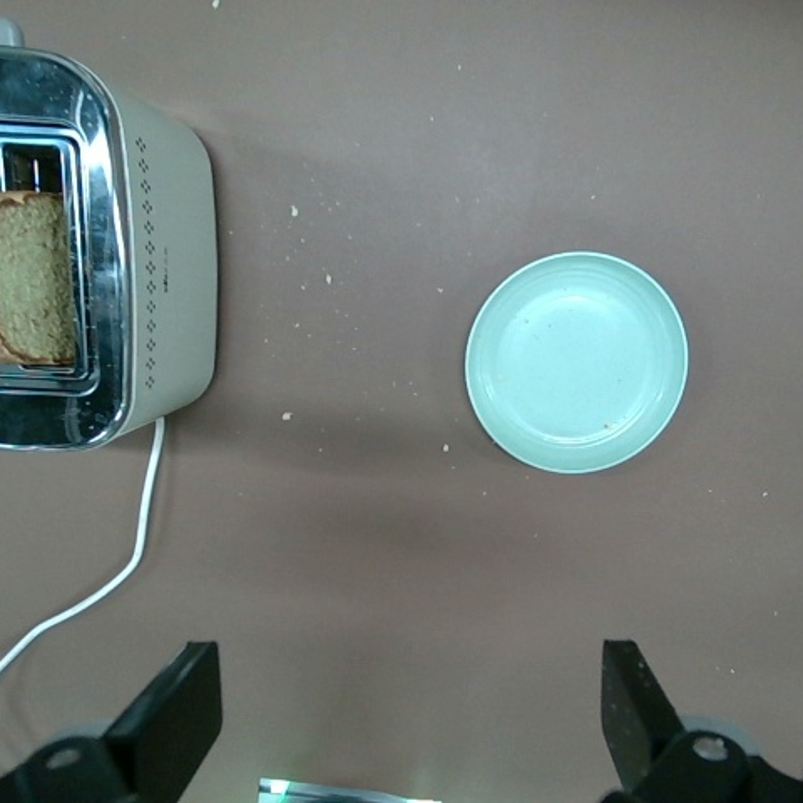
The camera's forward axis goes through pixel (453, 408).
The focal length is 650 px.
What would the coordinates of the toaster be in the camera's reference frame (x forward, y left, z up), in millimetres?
[382, 263, 174]
